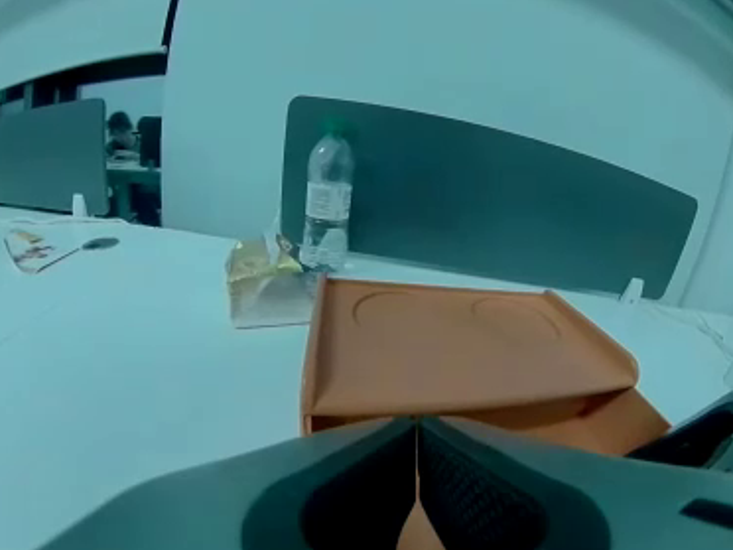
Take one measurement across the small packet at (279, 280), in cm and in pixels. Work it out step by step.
Physical span ~ 9.2 cm
Opposite edges: (228, 285), (316, 278)
Span in pixels = sqrt((316 - 228)**2 + (285 - 278)**2) = 88 px
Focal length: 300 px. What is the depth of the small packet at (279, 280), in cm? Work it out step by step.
Depth = focal length * physical span / span in pixels = 300 * 9.2 / 88 = 31.4 cm
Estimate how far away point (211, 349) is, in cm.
25.8
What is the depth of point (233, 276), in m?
0.278
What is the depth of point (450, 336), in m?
0.232
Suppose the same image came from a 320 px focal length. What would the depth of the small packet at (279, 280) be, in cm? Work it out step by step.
Depth = focal length * physical span / span in pixels = 320 * 9.2 / 88 = 33.5 cm
